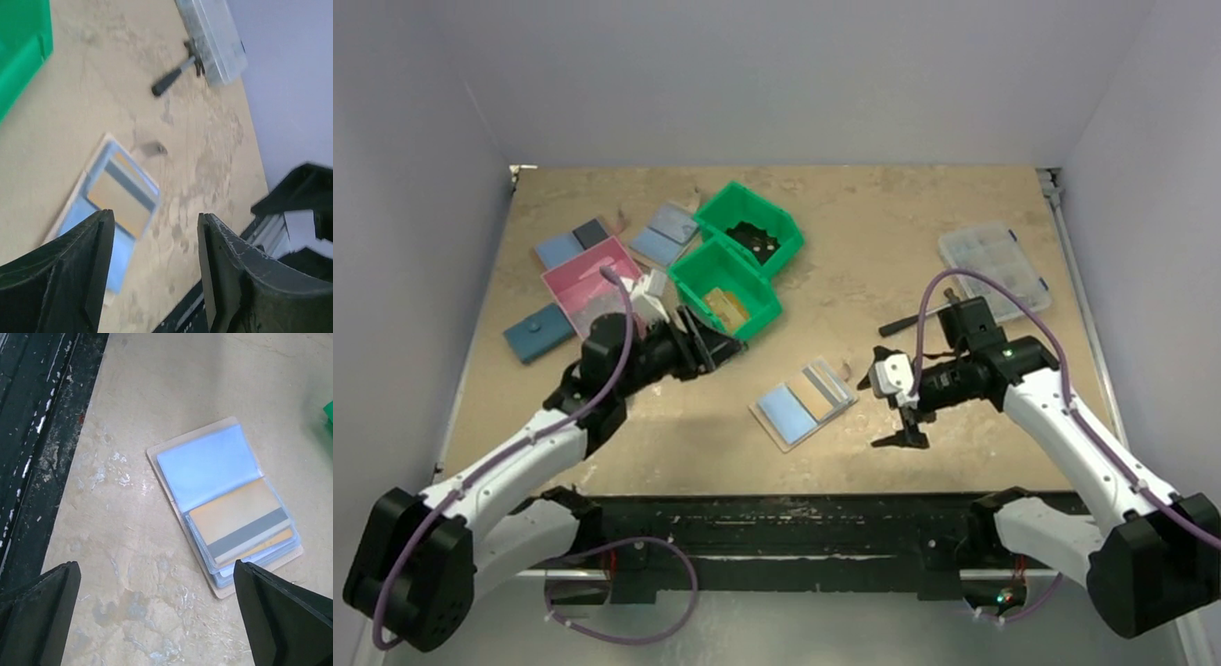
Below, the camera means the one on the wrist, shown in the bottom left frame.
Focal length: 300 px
Give the straight-line distance between the yellow-orange credit card at (239,520) and the tool tip. (in cm)
=> 15.5 centimetres.
What's the remaining forward stroke to the card holder at (225,503) (cm)?
=> 12.6 centimetres.
How far do I shift left or right to line up with the card holder at (225,503) (cm)?
=> 6.5 centimetres right.
